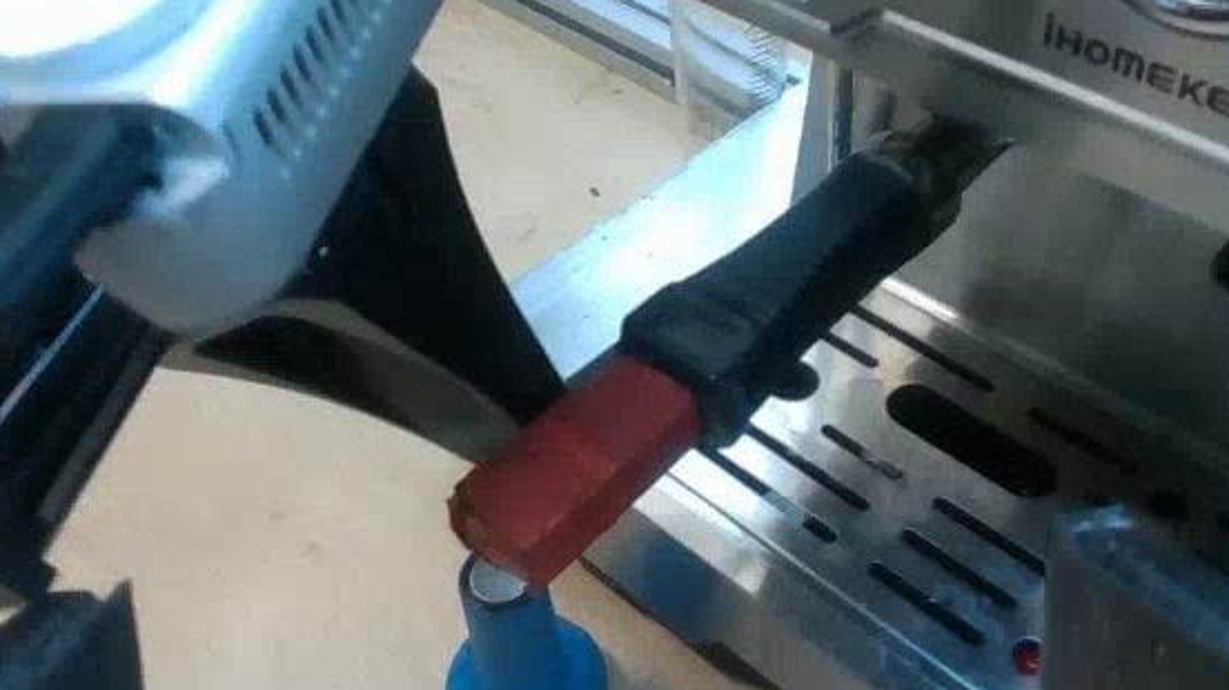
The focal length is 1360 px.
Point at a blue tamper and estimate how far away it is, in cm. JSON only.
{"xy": [524, 686], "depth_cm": 39.9}
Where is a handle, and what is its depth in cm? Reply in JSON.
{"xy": [769, 308], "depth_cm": 26.0}
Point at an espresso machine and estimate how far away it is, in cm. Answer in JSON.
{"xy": [1080, 30], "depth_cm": 22.4}
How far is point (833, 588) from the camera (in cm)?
38.3
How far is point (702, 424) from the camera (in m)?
0.252
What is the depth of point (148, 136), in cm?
12.6
